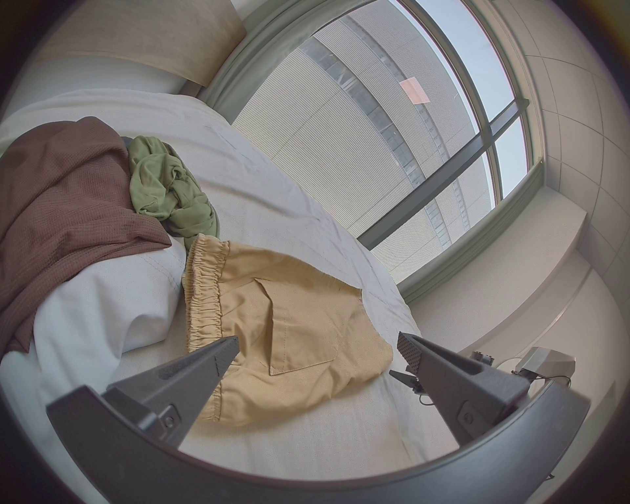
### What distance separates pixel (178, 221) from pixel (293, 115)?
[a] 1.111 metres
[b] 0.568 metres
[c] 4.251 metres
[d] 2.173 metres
[a]

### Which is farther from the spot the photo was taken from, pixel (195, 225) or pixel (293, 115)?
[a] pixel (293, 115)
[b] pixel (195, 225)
[a]

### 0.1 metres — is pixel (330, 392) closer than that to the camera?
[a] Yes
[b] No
[b]

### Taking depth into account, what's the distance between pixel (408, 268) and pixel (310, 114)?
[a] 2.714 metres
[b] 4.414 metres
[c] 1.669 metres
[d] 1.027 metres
[c]

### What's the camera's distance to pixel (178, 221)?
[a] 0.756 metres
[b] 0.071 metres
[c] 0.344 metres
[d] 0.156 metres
[d]

